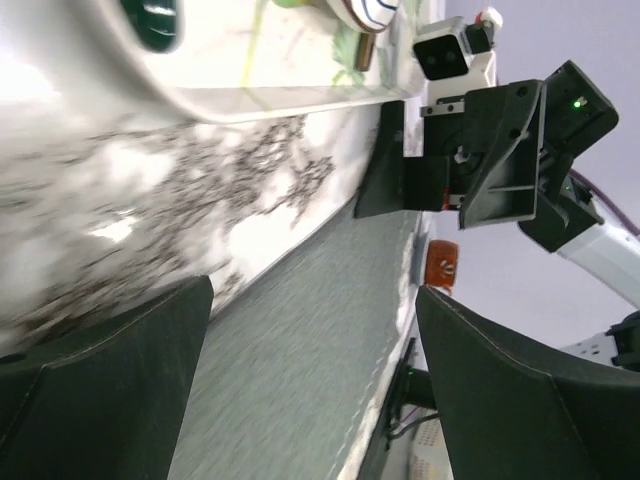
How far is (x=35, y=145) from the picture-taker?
0.09 metres

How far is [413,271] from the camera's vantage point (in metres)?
0.66

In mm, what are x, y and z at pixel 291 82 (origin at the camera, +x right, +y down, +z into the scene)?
(-15, -79, 190)

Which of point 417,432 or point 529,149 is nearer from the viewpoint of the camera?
point 529,149

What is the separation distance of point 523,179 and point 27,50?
0.30 meters

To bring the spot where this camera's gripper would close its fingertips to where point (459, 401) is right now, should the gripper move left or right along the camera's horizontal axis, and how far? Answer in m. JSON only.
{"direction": "right", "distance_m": 0.043}

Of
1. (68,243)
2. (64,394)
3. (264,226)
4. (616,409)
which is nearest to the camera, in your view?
(616,409)

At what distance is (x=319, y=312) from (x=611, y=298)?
766 mm

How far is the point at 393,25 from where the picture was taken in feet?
1.12

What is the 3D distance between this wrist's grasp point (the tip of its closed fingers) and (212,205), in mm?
51

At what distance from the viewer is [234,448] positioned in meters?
0.19

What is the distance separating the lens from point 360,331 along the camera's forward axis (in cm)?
38.6

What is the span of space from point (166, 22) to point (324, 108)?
0.10 m

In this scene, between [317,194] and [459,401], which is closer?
[459,401]

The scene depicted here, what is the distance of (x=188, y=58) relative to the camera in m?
0.13

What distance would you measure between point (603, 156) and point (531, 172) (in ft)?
1.78

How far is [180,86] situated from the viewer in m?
0.12

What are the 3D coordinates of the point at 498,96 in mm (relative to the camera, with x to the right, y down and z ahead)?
(137, -116, 303)

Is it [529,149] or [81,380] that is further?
[529,149]

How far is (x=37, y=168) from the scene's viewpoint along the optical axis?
0.302ft

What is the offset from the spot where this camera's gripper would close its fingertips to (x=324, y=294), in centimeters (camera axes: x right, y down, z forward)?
(0.8, 1.7, 13.2)

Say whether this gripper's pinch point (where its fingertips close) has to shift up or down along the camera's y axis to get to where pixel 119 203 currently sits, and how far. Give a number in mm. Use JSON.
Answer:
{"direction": "up", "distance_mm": 31}

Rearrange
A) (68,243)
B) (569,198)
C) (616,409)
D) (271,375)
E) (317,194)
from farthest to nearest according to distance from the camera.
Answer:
(569,198) > (317,194) > (271,375) > (68,243) > (616,409)

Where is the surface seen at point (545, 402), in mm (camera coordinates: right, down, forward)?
(37, 26, 65)

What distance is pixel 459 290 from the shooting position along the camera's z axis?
35.41 inches

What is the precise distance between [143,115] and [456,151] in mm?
292

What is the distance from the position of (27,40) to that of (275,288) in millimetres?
148
